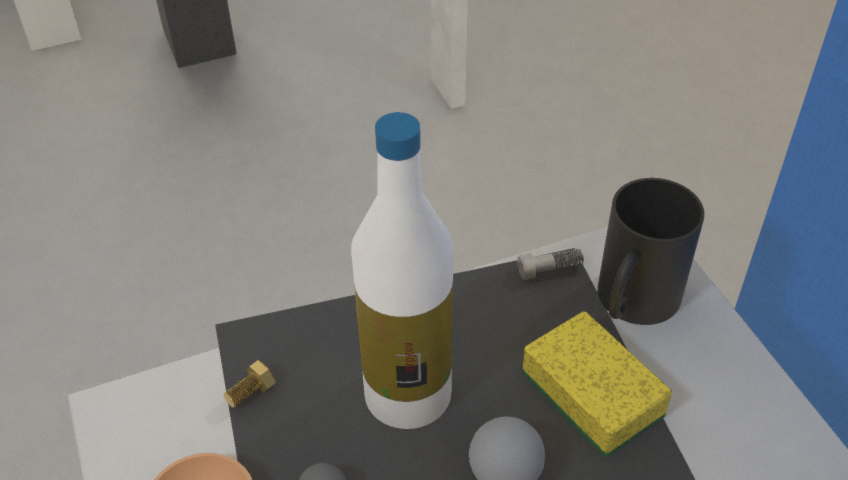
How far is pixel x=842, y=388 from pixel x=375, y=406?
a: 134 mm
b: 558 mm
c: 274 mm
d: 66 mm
b
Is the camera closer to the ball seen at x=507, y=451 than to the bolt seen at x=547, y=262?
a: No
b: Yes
b
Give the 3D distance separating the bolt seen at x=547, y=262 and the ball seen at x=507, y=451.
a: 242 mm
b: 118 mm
a
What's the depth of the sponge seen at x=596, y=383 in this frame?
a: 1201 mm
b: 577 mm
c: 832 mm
c
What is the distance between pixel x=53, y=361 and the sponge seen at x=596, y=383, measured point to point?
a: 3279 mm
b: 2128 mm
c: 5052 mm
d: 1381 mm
d
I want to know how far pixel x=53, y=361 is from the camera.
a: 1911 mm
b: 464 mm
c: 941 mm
a
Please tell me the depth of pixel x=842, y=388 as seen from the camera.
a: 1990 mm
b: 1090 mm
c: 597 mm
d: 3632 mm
b
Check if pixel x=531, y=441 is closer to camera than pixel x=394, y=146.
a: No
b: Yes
a
